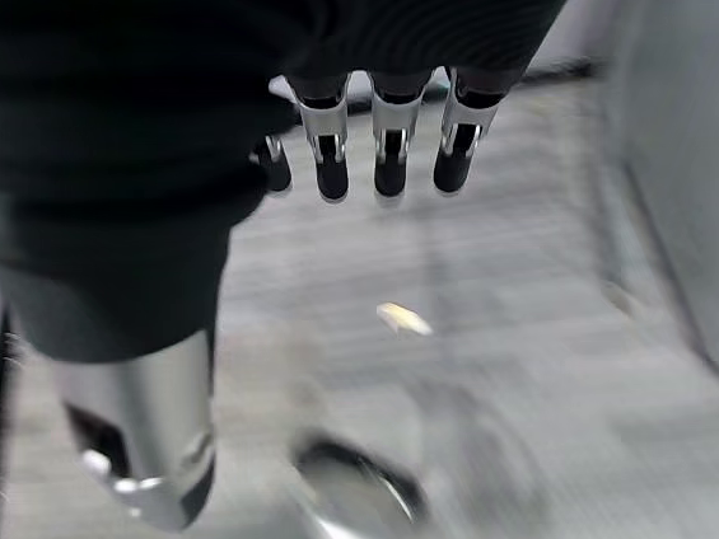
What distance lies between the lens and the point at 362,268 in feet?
2.337

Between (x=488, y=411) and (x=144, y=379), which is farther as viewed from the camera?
(x=488, y=411)

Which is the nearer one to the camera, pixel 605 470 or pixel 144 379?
pixel 144 379

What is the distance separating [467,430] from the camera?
2.035 ft

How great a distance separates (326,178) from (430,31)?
0.360 feet

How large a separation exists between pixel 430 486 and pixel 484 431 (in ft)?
0.379

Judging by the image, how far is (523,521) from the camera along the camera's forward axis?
22.77 inches

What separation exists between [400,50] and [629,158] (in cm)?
83.1

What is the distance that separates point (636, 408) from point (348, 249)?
52.0cm

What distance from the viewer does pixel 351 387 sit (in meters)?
0.652

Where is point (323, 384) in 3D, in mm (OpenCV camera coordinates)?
(-59, 189, 656)

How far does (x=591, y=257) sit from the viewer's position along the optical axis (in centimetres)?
69.0

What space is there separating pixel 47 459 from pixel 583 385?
886 millimetres

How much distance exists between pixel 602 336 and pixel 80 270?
0.741 meters

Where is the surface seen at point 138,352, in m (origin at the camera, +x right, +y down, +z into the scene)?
(-0.033, 0.012, 0.059)

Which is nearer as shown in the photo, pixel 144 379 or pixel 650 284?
pixel 144 379

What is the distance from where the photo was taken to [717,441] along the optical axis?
0.593 metres

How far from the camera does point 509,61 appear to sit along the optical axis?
8.2 centimetres

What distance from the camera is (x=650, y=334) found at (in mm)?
645

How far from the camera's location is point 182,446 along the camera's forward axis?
7.0 cm

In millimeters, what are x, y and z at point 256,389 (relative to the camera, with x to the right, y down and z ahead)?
(-172, 200, 663)
